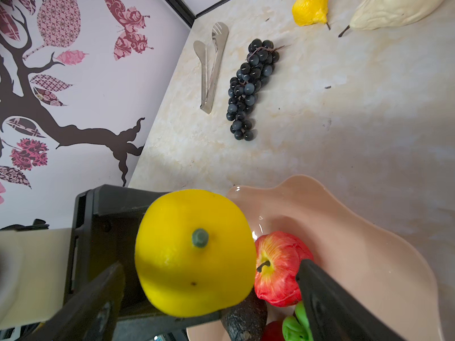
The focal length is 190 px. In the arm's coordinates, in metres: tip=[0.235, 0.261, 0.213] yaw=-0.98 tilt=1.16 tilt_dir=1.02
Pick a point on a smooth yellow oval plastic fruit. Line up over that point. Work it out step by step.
Smooth yellow oval plastic fruit: pixel (196, 281)
Going straight down, the gripper lands at: (324, 273)
Gap right in the image ≈ 0.005 m (as if seen from straight overhead; perspective puts the point's pixel left of the landing spot)
Gap up in the image ≈ -0.005 m
Image right, in the arm's axes = (cos(yaw), sin(yaw)) = (cos(-0.98), sin(-0.98)) = (0.557, -0.830)
Image up, in the arm's axes = (-sin(yaw), cos(yaw)) = (0.830, 0.557)
Move = gap right × image right + gap up × image up = 0.005 × (0.557, -0.830) + (-0.005) × (0.830, 0.557) = (-0.001, -0.007) m
New position = tip + move = (0.235, 0.261) + (-0.001, -0.007) = (0.234, 0.254) m
Distance to move = √((-0.001)² + (-0.007)²) = 0.007 m
Lined up before the move (within 0.02 m)? 0.007 < 0.02, so yes
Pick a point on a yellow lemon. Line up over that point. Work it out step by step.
Yellow lemon: pixel (308, 12)
Going straight down, the gripper lands at: (324, 273)
Gap right in the image ≈ 0.086 m (as if seen from straight overhead; perspective puts the point's pixel left of the landing spot)
Gap up in the image ≈ 0.346 m
Image right, in the arm's axes = (cos(yaw), sin(yaw)) = (cos(-0.98), sin(-0.98)) = (0.557, -0.830)
Image up, in the arm's axes = (-sin(yaw), cos(yaw)) = (0.830, 0.557)
Move = gap right × image right + gap up × image up = 0.086 × (0.557, -0.830) + 0.346 × (0.830, 0.557) = (0.335, 0.121) m
New position = tip + move = (0.235, 0.261) + (0.335, 0.121) = (0.570, 0.382) m
Distance to move = √(0.335² + 0.121²) = 0.356 m
Lined up before the move (within 0.02 m)? 0.356 ≥ 0.02, so no
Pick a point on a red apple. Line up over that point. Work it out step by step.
Red apple: pixel (281, 250)
Going straight down, the gripper lands at: (324, 273)
Gap right in the image ≈ -0.016 m
Gap up in the image ≈ 0.019 m
Image right, in the arm's axes = (cos(yaw), sin(yaw)) = (cos(-0.98), sin(-0.98)) = (0.557, -0.830)
Image up, in the arm's axes = (-sin(yaw), cos(yaw)) = (0.830, 0.557)
Move = gap right × image right + gap up × image up = -0.016 × (0.557, -0.830) + 0.019 × (0.830, 0.557) = (0.007, 0.024) m
New position = tip + move = (0.235, 0.261) + (0.007, 0.024) = (0.242, 0.285) m
Distance to move = √(0.007² + 0.024²) = 0.025 m
Lined up before the move (within 0.02 m)? 0.025 ≥ 0.02, so no
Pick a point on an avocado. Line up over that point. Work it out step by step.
Avocado: pixel (243, 318)
Going straight down, the gripper lands at: (324, 273)
Gap right in the image ≈ -0.063 m
Gap up in the image ≈ -0.037 m
Image right, in the arm's axes = (cos(yaw), sin(yaw)) = (cos(-0.98), sin(-0.98)) = (0.557, -0.830)
Image up, in the arm's axes = (-sin(yaw), cos(yaw)) = (0.830, 0.557)
Move = gap right × image right + gap up × image up = -0.063 × (0.557, -0.830) + (-0.037) × (0.830, 0.557) = (-0.066, 0.032) m
New position = tip + move = (0.235, 0.261) + (-0.066, 0.032) = (0.169, 0.293) m
Distance to move = √((-0.066)² + 0.032²) = 0.073 m
Lined up before the move (within 0.02 m)? 0.073 ≥ 0.02, so no
